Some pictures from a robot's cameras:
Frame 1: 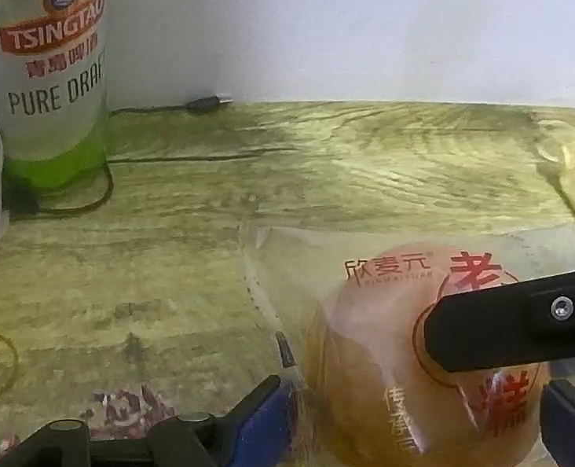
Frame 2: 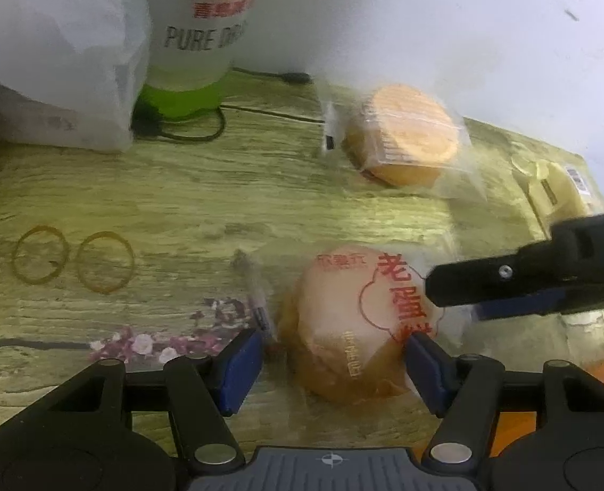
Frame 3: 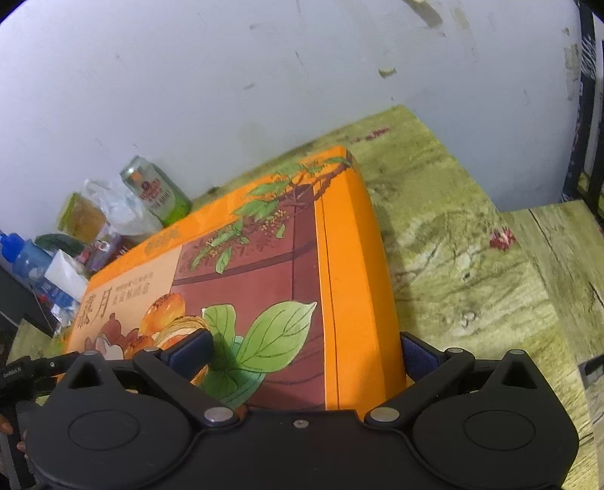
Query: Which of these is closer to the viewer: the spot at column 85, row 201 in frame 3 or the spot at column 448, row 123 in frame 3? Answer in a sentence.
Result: Between the spot at column 448, row 123 in frame 3 and the spot at column 85, row 201 in frame 3, the nearer to the camera turns out to be the spot at column 448, row 123 in frame 3.
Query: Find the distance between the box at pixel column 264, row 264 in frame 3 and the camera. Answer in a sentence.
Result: The box at pixel column 264, row 264 in frame 3 sits 6.1 inches from the camera.
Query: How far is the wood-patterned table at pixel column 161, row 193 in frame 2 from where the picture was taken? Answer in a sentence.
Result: The z-distance from the camera to the wood-patterned table at pixel column 161, row 193 in frame 2 is 7.7 inches.
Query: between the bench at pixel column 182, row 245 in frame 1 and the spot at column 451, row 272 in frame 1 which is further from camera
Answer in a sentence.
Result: Comparing the spot at column 451, row 272 in frame 1 and the bench at pixel column 182, row 245 in frame 1, the more distant object is the bench at pixel column 182, row 245 in frame 1.
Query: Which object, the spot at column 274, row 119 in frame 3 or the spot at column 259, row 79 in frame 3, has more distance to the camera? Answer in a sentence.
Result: Of the spot at column 274, row 119 in frame 3 and the spot at column 259, row 79 in frame 3, the camera is farther from the spot at column 274, row 119 in frame 3.
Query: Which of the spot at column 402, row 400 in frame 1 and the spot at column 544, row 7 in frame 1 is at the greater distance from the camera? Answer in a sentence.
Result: Between the spot at column 544, row 7 in frame 1 and the spot at column 402, row 400 in frame 1, the one that lies farther from the camera is the spot at column 544, row 7 in frame 1.
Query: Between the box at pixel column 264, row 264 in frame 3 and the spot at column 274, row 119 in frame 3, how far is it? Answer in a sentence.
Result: The vector from the spot at column 274, row 119 in frame 3 to the box at pixel column 264, row 264 in frame 3 has a length of 14.9 inches.
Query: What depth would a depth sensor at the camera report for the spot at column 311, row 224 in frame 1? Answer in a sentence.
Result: By my estimate, the spot at column 311, row 224 in frame 1 is 11.5 inches from the camera.
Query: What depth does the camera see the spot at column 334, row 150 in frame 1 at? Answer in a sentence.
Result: The picture puts the spot at column 334, row 150 in frame 1 at a depth of 12.9 inches.
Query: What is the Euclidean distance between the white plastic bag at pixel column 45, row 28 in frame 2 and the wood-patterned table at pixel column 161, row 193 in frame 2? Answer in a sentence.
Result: As the crow flies, the white plastic bag at pixel column 45, row 28 in frame 2 to the wood-patterned table at pixel column 161, row 193 in frame 2 is 4.2 inches.
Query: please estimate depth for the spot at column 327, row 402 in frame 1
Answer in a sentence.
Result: The range from the camera to the spot at column 327, row 402 in frame 1 is 5.5 inches.
